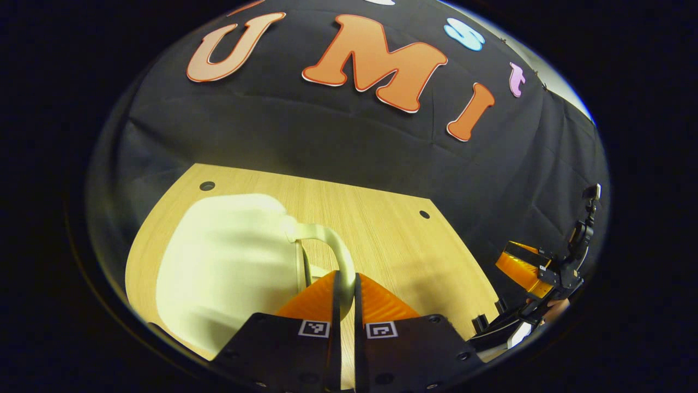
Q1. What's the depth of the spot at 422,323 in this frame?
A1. 0.061 m

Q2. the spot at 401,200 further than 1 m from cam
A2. No

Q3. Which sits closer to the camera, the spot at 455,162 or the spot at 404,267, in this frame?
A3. The spot at 404,267

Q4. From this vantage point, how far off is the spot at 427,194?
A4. 0.874 m

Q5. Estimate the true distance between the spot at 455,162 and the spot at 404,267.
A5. 0.620 m

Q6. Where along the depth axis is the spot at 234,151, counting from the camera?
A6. 0.513 m

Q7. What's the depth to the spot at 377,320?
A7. 0.073 m

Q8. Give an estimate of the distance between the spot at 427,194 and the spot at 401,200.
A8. 0.184 m

